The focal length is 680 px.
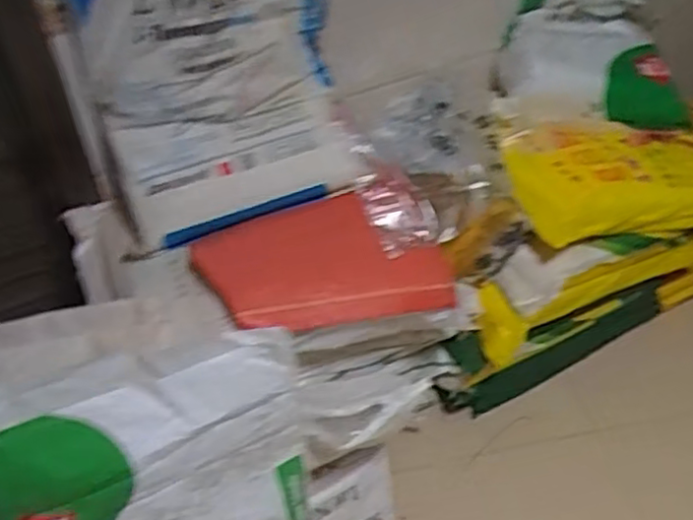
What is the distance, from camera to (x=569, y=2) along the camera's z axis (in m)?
1.513

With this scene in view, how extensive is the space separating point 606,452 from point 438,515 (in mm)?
437

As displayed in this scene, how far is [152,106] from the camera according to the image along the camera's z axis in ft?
4.022

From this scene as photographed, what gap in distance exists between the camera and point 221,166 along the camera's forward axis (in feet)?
4.137

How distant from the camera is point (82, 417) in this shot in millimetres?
916

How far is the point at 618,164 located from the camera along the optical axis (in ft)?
4.796

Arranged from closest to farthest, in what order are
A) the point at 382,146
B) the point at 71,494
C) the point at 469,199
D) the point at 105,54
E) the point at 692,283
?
1. the point at 71,494
2. the point at 105,54
3. the point at 469,199
4. the point at 382,146
5. the point at 692,283

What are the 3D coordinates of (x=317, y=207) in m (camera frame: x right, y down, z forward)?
(-0.056, -0.101, 1.313)

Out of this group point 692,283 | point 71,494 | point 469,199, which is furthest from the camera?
point 692,283

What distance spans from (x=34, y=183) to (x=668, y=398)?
157.7 centimetres

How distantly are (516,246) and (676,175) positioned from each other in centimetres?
38.2

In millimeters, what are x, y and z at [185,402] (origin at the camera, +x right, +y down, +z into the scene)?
(-227, 201, 968)

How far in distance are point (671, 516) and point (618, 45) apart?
104.6cm

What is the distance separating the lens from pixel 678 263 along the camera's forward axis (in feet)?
5.273

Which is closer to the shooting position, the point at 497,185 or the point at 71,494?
the point at 71,494

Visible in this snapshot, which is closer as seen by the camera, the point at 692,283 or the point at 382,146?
the point at 382,146

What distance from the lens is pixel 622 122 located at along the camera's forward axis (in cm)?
153.4

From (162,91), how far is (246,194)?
0.234m

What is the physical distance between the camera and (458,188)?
1350 millimetres

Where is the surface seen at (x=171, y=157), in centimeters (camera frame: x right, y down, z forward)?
(-32.1, -18.9, 125.9)

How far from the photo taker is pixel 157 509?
0.998 metres

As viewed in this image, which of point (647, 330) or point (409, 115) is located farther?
point (647, 330)

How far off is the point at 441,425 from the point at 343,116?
82.5 centimetres
